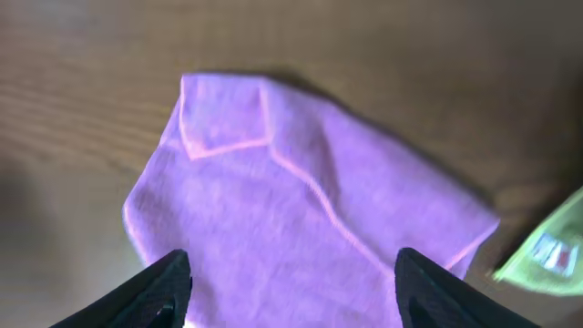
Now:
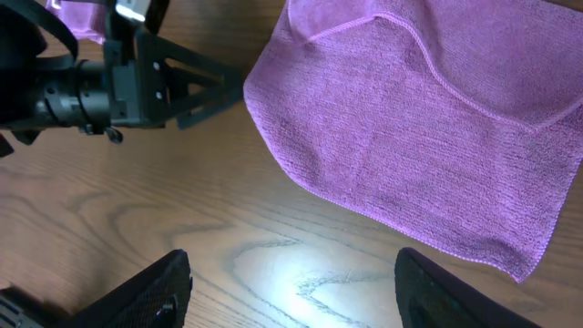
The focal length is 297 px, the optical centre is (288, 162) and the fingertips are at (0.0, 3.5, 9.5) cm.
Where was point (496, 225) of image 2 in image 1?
out of view
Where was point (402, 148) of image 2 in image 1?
[302, 287]
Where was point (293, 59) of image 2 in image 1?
[185, 174]
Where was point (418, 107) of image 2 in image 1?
[317, 245]
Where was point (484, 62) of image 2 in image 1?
[376, 209]
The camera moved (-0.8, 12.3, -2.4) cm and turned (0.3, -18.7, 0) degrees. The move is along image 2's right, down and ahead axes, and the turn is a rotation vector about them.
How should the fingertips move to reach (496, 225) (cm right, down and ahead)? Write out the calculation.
Same point in image 1: out of view, so can't triangulate
Depth by eye ≈ 23.0 cm
Right of the camera ≈ 16.3 cm
Down from the camera ≈ 4.9 cm
From the fingertips = (right, down, depth) − fingertips = (16.3, 4.9, 23.0) − (0.0, 3.5, 9.5) = (16.3, 1.4, 13.5) cm
Would the fingertips close on that exact spot? no
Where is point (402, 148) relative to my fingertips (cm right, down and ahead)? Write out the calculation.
Same point in image 1: (302, 287)
Lens distortion: small
Corrected for the turn = (302, 287) rotated by (-0.3, 18.7, 0) degrees = (405, 298)
Shift in y = 298 − 148 = 150 px
Pixels from centre = 298 − 162 = 136 px
Depth = (focal length × move down − pixels from centre × move ahead) / shift = (297 × 12.3 − 136 × (-2.4)) / 150 = (3653.1 − (-326.4)) / 150 = 3979.5 / 150 = 26.5 cm
Right of the camera = (x − centre x) × depth / focal length = (402 − 288) × 26.5 / 297 = 10.2 cm
Down from the camera = (y − centre y) × depth / focal length = (148 − 162) × 26.5 / 297 = -1.2 cm
From the fingertips = (right, down, depth) − fingertips = (10.2, -1.2, 26.5) − (0.0, 3.5, 9.5) = (10.2, -4.7, 17.0) cm
Would the fingertips close on that exact spot? no
